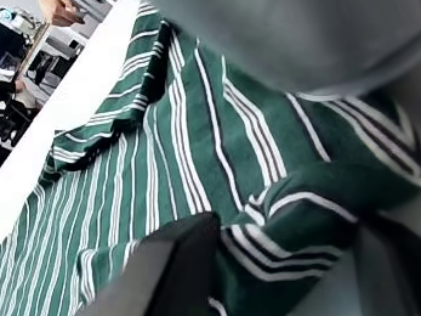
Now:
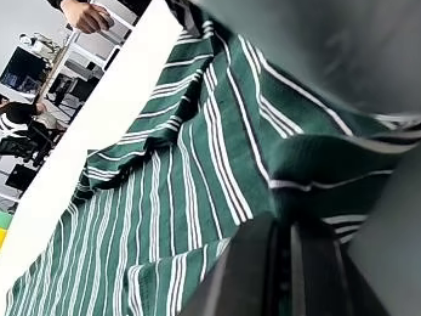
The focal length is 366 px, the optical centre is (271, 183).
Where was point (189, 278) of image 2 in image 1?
hidden
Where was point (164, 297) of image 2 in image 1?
hidden
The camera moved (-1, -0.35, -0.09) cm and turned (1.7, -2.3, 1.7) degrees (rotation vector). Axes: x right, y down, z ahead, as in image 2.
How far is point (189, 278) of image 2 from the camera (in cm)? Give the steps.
In image 1: hidden, so can't triangulate
Depth by eye ≈ 16.3 cm
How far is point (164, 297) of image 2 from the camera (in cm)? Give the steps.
In image 1: hidden, so can't triangulate
Depth by eye ≈ 17.1 cm
